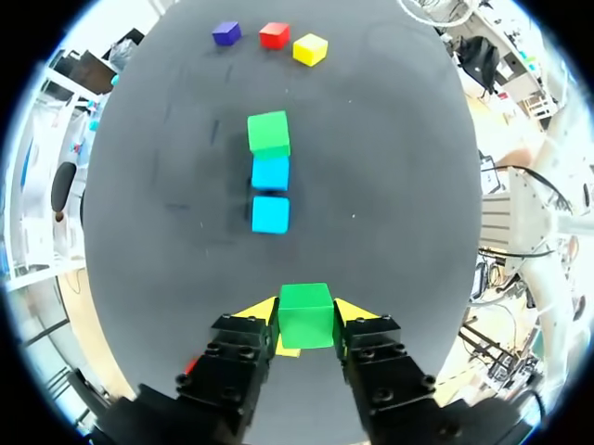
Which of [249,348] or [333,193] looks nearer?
[249,348]

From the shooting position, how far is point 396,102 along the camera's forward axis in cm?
19.6

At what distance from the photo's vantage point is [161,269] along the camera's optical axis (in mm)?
190

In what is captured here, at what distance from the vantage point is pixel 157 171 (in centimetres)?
18.4

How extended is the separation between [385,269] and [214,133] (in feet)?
0.816

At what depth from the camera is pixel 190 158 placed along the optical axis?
7.34 inches

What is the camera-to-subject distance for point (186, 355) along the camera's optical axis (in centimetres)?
19.7

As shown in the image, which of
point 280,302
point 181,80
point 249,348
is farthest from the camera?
point 181,80

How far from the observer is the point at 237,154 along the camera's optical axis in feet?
0.622

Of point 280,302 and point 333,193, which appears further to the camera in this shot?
point 333,193

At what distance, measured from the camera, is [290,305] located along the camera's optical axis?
0.099 meters

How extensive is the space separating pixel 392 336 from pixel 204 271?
7.72 inches

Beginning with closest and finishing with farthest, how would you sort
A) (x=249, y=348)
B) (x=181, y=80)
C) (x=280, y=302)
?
(x=249, y=348) → (x=280, y=302) → (x=181, y=80)

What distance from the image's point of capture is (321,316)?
0.097 meters

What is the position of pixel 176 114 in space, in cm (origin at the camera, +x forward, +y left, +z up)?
(18.1, 16.7, 14.5)

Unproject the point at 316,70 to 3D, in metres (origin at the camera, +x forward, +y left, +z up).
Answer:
(0.188, -0.014, 0.196)

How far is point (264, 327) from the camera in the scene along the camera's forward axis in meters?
0.077

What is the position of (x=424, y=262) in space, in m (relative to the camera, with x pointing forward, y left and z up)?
(0.208, -0.147, -0.045)

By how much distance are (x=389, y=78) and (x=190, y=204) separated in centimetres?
30.3

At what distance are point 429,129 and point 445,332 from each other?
12.05 inches

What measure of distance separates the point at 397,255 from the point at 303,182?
134 millimetres

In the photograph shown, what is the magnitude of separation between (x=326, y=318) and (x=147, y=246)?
23.3 centimetres

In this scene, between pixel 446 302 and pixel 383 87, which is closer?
pixel 383 87
